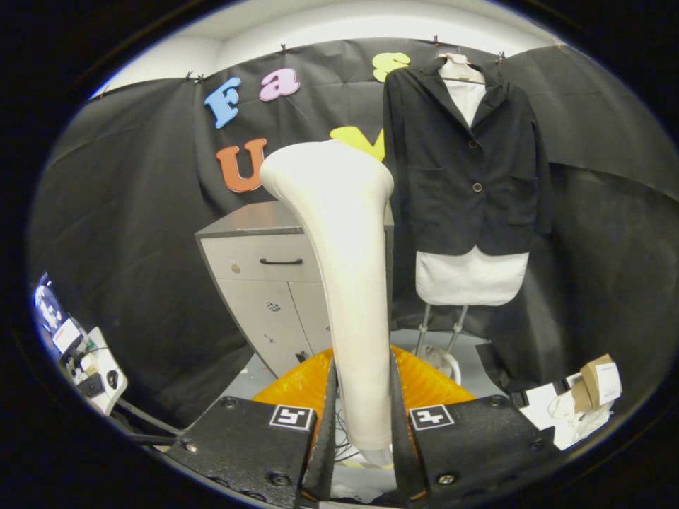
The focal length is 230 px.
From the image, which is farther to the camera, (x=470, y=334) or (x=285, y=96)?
(x=470, y=334)

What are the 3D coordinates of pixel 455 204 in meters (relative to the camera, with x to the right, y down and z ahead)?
(0.278, -0.142, 0.492)

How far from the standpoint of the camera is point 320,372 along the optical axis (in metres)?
0.106

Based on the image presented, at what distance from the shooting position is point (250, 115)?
0.840 meters

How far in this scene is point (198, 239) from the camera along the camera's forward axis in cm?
55.5

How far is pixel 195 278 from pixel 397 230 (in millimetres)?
1014

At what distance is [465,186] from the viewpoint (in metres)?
0.466

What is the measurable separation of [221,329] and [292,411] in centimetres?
132.1

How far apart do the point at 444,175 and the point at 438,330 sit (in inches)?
45.99

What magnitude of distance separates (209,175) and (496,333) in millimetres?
1867

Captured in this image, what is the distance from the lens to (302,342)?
0.678 m

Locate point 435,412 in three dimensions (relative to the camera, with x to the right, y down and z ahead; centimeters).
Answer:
(3.3, 6.8, 5.9)

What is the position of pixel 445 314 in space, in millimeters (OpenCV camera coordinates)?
(632, 420, 1220)

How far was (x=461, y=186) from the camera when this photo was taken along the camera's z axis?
1.543 feet

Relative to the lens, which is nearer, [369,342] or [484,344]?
[369,342]

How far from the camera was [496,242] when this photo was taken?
0.482m

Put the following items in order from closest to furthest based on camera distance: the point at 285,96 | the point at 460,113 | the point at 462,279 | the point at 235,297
the point at 460,113 < the point at 462,279 < the point at 235,297 < the point at 285,96

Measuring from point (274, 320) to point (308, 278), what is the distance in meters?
0.226

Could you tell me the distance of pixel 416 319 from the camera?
124.1cm

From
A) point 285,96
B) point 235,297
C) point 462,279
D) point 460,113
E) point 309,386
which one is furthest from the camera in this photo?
point 285,96

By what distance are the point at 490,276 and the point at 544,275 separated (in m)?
0.555

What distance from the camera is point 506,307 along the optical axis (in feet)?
3.171
